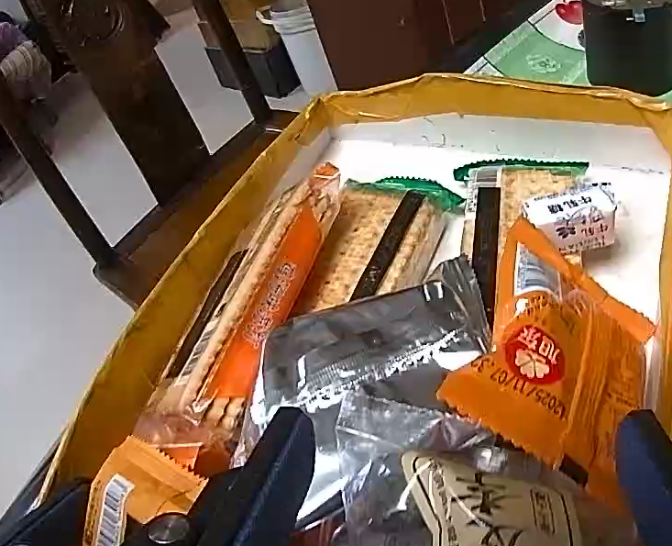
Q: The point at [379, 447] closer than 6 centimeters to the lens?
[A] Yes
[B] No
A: B
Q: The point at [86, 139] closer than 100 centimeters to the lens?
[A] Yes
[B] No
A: B
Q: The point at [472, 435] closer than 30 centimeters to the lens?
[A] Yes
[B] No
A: A
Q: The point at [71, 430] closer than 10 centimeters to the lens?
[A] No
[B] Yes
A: A
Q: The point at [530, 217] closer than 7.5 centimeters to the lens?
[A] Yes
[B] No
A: B
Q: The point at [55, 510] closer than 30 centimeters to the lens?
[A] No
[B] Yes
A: B
